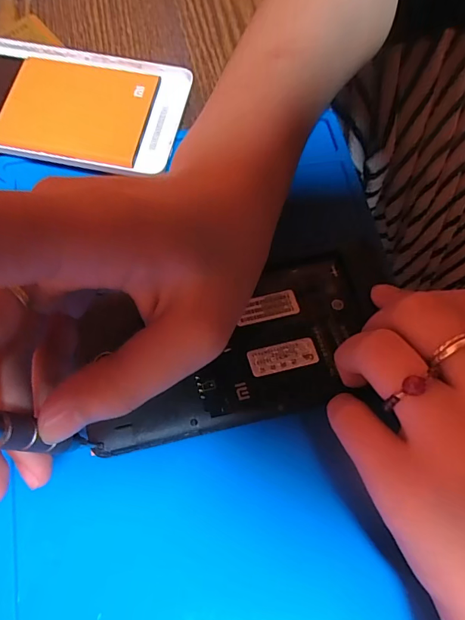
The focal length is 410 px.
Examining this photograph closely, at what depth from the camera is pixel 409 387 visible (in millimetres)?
127

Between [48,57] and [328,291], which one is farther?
[48,57]

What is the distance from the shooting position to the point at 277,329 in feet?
0.630

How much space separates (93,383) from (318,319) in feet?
0.387

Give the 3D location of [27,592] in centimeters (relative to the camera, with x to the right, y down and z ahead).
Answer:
(-8.0, 11.1, 13.3)

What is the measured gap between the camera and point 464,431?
0.403 ft

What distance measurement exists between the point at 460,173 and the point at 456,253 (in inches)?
2.86

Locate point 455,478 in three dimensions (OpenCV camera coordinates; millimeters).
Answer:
(62, 50, 119)

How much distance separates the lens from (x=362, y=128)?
0.347m

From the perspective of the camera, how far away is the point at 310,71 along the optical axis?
18.5 centimetres

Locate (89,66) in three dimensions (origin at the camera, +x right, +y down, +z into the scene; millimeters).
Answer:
(-88, -139, 257)

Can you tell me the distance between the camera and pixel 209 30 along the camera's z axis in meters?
0.289

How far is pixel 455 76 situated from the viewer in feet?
1.105

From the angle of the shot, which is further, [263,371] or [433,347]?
[263,371]

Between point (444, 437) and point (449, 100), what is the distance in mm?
300

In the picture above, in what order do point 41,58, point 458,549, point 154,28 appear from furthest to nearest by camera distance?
point 154,28 → point 41,58 → point 458,549

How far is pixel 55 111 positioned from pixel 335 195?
161 mm

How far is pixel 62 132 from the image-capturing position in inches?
9.06

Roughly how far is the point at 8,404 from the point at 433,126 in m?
0.356

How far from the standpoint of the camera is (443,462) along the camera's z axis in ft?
0.397

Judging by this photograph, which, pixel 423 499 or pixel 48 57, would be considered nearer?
pixel 423 499

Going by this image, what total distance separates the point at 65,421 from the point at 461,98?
1.189 feet

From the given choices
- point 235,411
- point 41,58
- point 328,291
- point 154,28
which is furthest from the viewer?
point 154,28
